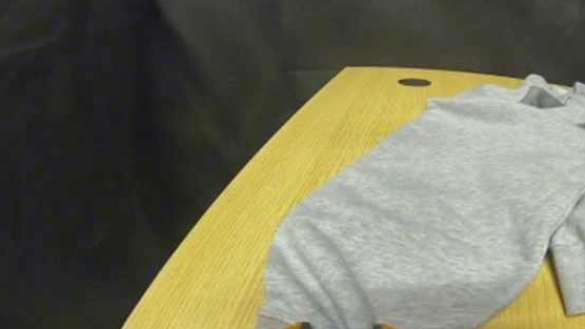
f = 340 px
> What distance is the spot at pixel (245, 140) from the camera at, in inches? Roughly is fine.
about 34 inches
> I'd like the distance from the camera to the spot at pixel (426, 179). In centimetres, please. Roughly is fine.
about 25 centimetres
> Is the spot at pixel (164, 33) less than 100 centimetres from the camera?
yes
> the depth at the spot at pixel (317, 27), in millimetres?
about 679 millimetres
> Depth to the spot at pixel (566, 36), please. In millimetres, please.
about 506 millimetres
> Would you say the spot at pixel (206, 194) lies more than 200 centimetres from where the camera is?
no
